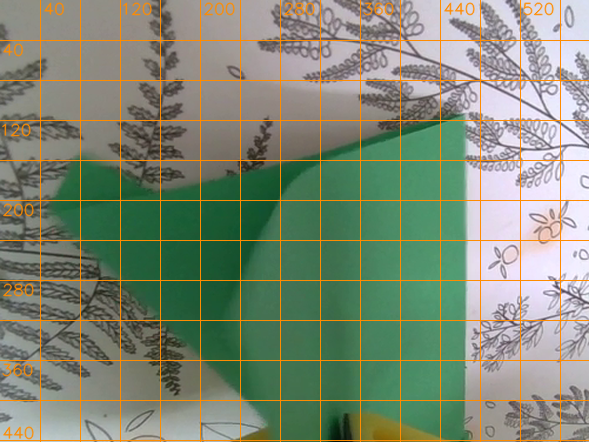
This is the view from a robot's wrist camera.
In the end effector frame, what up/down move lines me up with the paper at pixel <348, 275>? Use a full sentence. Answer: The vertical component of the paper at pixel <348, 275>'s offset from the gripper axis, in the wrist image, is 2.6cm up.
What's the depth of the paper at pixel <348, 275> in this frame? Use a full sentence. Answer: From the lens, the paper at pixel <348, 275> is about 9.9cm away.
